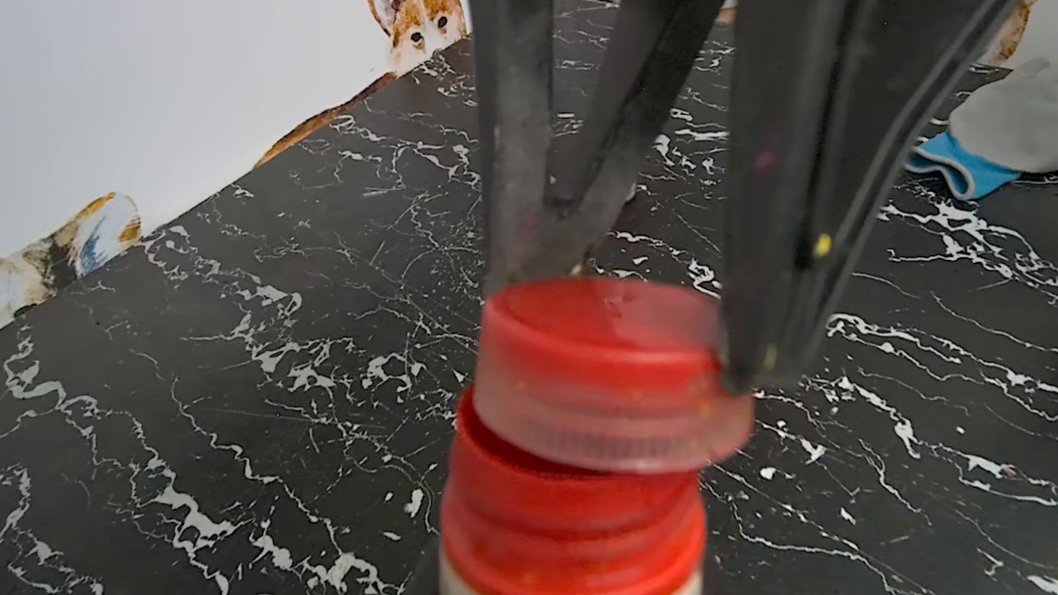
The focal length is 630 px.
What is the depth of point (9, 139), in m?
0.521
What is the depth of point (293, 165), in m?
0.645
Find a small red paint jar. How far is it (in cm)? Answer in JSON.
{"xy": [569, 548], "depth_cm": 6.4}
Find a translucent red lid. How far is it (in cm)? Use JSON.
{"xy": [601, 366], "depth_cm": 6.4}
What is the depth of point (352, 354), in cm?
44.4
